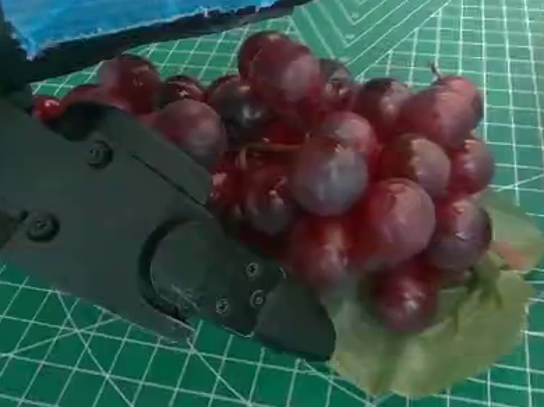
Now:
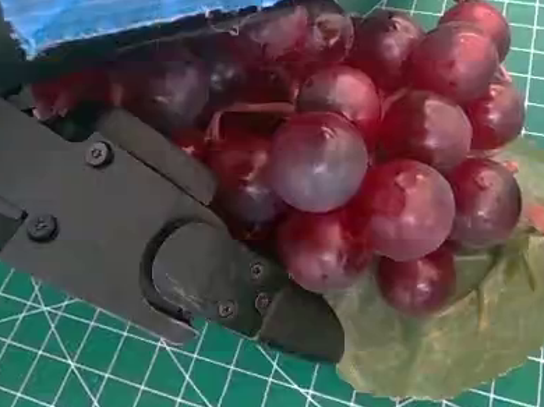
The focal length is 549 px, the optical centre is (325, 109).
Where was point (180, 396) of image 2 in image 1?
[213, 392]
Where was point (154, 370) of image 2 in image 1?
[186, 374]
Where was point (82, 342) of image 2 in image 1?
[116, 356]
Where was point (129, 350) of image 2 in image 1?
[161, 360]
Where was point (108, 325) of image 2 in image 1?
[139, 339]
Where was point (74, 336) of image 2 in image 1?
[107, 352]
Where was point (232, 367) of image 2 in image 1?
[259, 363]
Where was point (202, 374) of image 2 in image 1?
[232, 372]
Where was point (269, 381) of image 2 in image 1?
[294, 371]
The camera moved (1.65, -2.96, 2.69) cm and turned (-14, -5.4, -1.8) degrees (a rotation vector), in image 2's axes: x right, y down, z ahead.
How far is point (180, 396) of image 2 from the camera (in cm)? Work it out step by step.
Match in image 1: (213, 392)
Lens distortion: small
With the camera's turn undone = (213, 392) rotated by (14, 5.4, 1.8) degrees = (268, 233)
Shift in y = 233 - 396 = -163 px
Pixels from centre = 233 - 109 = 124 px
Depth = (focal length * move down - pixels from centre * move ahead) / shift = (549 * (-2.96) - 124 * 2.69) / (-163) = (-1625.04 - 333.56) / (-163) = -1958.6 / (-163) = 12.0 cm
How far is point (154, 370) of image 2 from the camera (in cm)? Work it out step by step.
Match in image 1: (186, 374)
Lens distortion: small
With the camera's turn undone = (186, 374) rotated by (14, 5.4, 1.8) degrees = (243, 217)
Shift in y = 217 - 370 = -153 px
Pixels from centre = 217 - 109 = 108 px
Depth = (focal length * move down - pixels from centre * move ahead) / shift = (549 * (-2.96) - 108 * 2.69) / (-153) = (-1625.04 - 290.52) / (-153) = -1915.56 / (-153) = 12.5 cm
